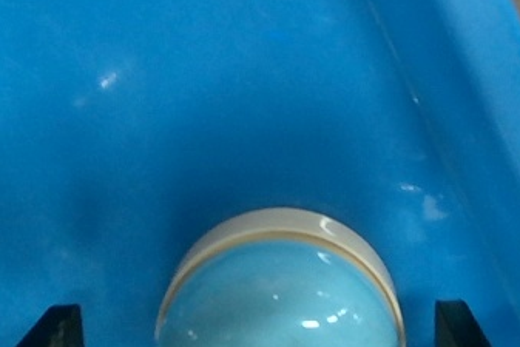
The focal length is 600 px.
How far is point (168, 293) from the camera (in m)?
0.15
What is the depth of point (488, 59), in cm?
11.7
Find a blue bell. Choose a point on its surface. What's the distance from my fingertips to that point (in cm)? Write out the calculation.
Where the fingertips would meet: at (259, 313), depth ≈ 16.4 cm
Blue bell: at (280, 343), depth ≈ 12.5 cm
Forward = object depth − fingertip depth = 12.5 − 16.4 = -3.9 cm
Right of the fingertips ≈ 0.7 cm
Down from the fingertips ≈ -0.8 cm
Straight-line distance = √(forward² + right² + down²) = √((-3.9)² + 0.7² + (-0.8)²) = 4.0 cm
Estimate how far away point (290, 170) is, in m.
0.15
